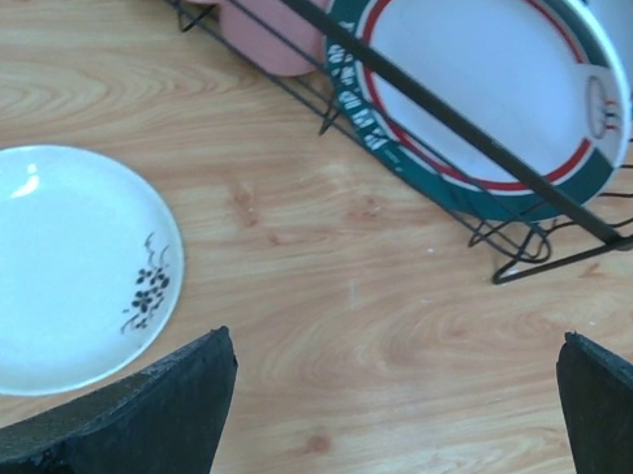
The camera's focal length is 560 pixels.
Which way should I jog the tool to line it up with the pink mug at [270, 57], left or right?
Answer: Left
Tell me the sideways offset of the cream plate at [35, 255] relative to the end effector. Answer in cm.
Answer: 22.1 cm left
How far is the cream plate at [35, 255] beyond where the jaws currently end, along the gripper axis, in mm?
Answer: 141 mm
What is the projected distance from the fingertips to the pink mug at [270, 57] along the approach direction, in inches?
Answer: 10.6 in
